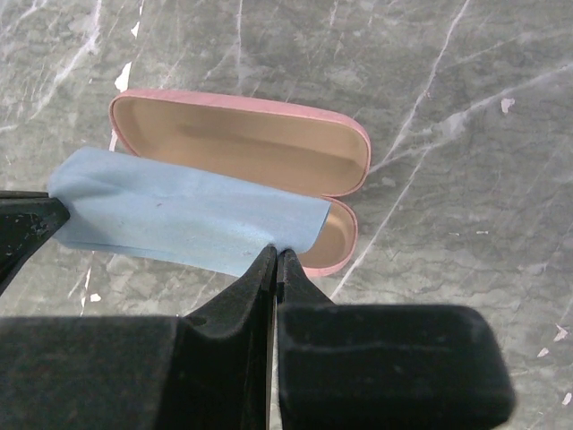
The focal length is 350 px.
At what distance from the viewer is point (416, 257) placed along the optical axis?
229 mm

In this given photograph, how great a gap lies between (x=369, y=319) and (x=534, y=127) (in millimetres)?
238

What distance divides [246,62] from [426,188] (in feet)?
0.487

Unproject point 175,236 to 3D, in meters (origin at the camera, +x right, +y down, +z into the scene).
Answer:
(-0.054, 0.011, 0.161)

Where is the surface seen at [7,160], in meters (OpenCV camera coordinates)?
(-0.224, -0.040, 0.272)

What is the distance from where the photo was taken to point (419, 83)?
0.226 m

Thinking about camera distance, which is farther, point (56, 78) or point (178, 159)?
point (56, 78)

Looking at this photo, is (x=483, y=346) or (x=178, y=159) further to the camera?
(x=178, y=159)

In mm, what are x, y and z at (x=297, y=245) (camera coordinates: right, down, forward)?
(2, 14, 149)

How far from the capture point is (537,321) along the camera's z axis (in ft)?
0.721

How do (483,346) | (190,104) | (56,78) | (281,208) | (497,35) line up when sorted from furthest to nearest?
(56,78), (497,35), (190,104), (281,208), (483,346)

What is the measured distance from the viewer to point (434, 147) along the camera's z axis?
226 millimetres

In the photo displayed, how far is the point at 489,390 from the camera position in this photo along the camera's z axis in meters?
0.034

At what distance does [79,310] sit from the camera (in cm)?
26.7

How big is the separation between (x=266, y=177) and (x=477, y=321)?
20.4 cm

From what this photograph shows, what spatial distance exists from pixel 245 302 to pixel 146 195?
10.3cm

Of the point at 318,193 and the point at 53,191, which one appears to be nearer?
the point at 53,191

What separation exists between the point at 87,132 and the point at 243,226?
18.4cm

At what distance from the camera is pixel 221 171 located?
242mm

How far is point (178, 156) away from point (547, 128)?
23.8 cm

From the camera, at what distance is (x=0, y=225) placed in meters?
0.143

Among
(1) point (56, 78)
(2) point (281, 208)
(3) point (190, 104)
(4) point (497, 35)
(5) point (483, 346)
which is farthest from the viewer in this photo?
(1) point (56, 78)

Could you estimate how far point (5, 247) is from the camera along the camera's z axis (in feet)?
0.482
